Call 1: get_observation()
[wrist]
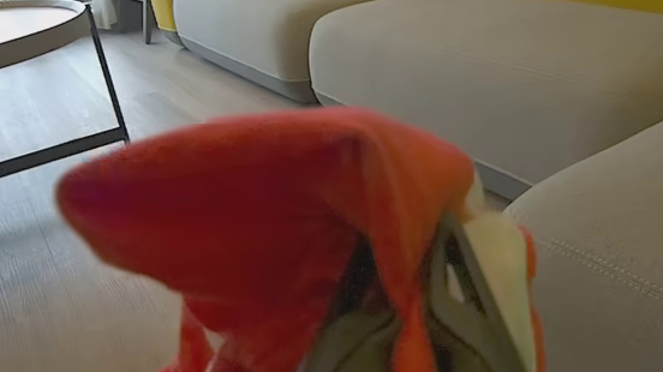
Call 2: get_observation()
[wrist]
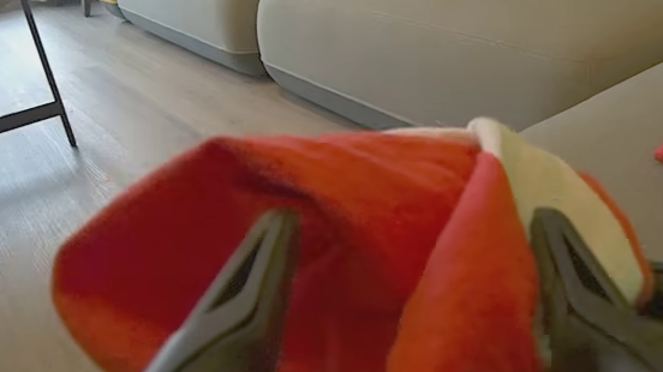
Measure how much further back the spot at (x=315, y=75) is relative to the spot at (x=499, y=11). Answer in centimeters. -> The spot at (x=315, y=75) is 48 cm farther back.
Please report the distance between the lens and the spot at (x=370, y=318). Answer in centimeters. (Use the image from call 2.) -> The camera is 12 cm from the spot at (x=370, y=318).
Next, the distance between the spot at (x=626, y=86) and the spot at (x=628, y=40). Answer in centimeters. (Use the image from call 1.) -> 21 cm
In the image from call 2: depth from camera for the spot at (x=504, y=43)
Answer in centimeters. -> Estimated at 101 cm.
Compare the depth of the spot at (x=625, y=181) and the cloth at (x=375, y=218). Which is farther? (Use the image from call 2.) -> It's the spot at (x=625, y=181).
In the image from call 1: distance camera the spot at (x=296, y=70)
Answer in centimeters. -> Depth: 191 cm.
